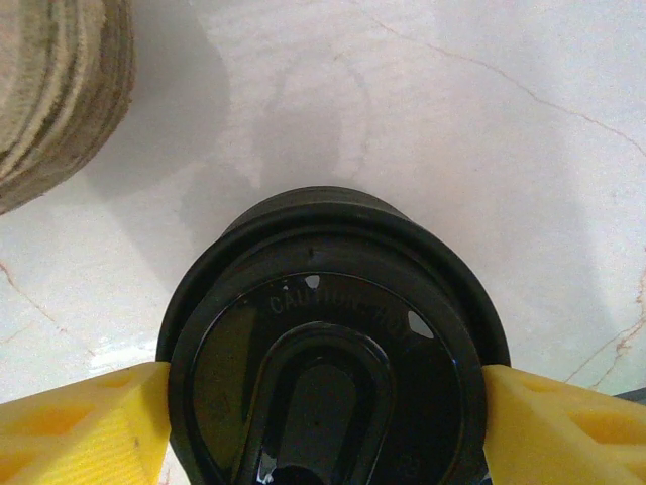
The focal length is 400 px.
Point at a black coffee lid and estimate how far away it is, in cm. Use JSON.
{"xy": [328, 335], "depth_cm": 8.1}
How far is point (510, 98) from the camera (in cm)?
13.3
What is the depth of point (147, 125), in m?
0.13
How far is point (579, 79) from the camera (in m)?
0.13
